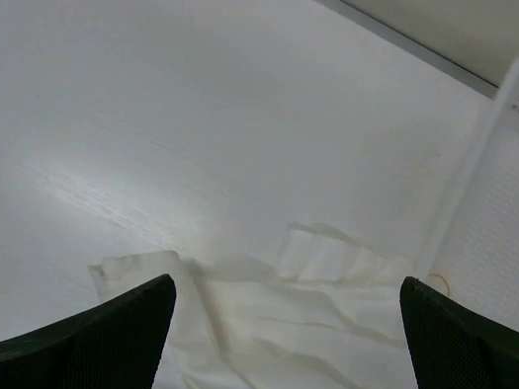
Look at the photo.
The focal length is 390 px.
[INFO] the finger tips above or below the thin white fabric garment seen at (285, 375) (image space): above
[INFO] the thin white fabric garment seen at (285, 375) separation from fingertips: 28 cm
